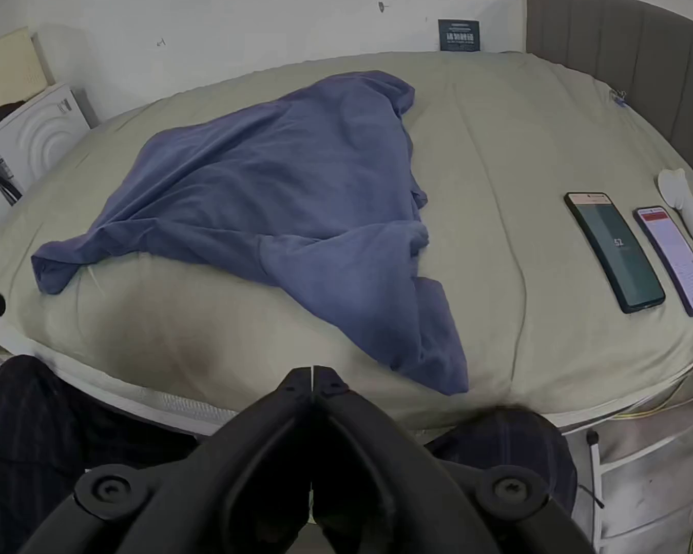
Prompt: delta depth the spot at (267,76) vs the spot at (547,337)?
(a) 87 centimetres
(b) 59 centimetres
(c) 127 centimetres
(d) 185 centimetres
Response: b

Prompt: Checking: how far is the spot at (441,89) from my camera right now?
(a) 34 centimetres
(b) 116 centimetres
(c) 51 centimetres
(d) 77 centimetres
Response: c

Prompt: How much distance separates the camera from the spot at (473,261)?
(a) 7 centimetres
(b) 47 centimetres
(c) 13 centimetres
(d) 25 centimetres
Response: d

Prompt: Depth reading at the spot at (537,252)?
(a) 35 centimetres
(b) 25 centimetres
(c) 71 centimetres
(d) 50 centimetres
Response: b

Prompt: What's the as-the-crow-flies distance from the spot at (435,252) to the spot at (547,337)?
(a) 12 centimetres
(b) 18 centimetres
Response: a

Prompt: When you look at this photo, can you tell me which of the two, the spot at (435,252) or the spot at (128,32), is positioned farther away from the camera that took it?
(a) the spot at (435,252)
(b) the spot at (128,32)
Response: b

